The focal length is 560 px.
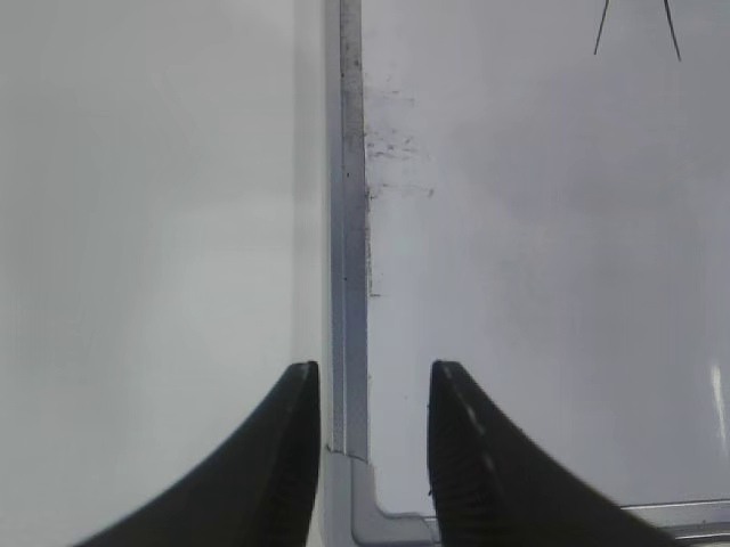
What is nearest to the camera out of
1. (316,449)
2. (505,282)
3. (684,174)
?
(316,449)

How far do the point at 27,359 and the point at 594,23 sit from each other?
1.034 feet

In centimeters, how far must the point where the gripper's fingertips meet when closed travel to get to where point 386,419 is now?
12.8

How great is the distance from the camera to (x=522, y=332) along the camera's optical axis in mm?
261

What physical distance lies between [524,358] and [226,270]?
0.461 ft

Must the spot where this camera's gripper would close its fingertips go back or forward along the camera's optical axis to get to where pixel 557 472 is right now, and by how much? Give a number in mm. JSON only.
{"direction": "back", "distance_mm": 43}

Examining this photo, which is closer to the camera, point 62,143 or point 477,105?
point 62,143

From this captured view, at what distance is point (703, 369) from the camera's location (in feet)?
0.888

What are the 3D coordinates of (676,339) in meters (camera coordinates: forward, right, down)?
(0.272, 0.150, 0.040)

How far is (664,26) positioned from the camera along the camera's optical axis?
1.010 ft

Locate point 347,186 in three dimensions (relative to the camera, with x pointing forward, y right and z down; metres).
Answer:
(0.262, -0.008, -0.032)

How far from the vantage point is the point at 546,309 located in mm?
265

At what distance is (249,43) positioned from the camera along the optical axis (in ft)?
0.890

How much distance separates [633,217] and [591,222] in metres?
0.023

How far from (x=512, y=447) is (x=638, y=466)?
0.693 feet

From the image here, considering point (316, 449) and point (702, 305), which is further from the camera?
point (702, 305)

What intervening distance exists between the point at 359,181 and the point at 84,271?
0.125m

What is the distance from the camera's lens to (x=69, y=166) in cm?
24.6

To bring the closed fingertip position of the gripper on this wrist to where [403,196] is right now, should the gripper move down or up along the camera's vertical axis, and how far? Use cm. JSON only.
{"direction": "up", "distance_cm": 5.9}

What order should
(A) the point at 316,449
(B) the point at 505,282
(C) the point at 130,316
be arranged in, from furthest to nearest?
(B) the point at 505,282 > (C) the point at 130,316 > (A) the point at 316,449

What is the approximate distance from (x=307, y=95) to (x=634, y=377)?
20.4 centimetres

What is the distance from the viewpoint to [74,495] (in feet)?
0.727

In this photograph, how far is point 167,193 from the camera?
0.823ft

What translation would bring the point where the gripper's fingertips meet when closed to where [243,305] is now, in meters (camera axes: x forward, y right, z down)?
(0.126, -0.056, -0.009)

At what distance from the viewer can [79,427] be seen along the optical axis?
227mm

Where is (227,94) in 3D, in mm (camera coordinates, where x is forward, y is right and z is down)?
(265, -65, -76)
